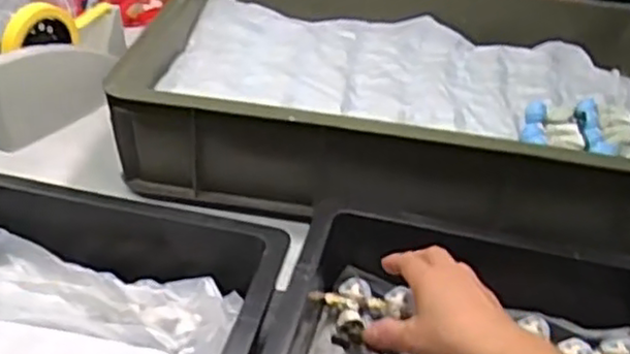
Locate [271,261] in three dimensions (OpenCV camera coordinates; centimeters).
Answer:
(-3.2, 6.1, 50.9)

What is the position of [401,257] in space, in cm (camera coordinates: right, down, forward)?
(6.5, 6.0, 53.0)

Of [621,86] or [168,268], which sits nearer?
[168,268]

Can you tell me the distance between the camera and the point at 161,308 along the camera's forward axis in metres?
0.537

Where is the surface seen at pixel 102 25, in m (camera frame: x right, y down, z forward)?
(-0.238, -0.170, 0.809)

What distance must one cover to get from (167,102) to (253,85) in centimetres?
14.8

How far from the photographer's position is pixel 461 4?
0.955 m

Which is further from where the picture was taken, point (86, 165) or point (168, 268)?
point (86, 165)

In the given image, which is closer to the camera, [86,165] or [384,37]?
[86,165]

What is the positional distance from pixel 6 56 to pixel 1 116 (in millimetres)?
59

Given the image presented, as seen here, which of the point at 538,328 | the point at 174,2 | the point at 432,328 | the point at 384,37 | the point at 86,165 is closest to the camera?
the point at 432,328

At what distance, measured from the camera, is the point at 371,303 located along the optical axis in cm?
57.9

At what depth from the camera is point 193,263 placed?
1.928 feet

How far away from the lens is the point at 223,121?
65.0 cm

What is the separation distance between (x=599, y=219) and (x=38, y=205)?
508 mm

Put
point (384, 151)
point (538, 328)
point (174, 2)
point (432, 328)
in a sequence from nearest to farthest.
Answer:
point (432, 328) → point (538, 328) → point (384, 151) → point (174, 2)

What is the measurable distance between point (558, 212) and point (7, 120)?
0.546m

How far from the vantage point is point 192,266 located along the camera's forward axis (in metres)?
0.585

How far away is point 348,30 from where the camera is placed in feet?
2.951

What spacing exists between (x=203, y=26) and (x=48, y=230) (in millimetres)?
352

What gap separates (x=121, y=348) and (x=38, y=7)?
40.4 centimetres

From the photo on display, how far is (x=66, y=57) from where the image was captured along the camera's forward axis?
742 mm

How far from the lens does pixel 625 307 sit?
0.567 metres
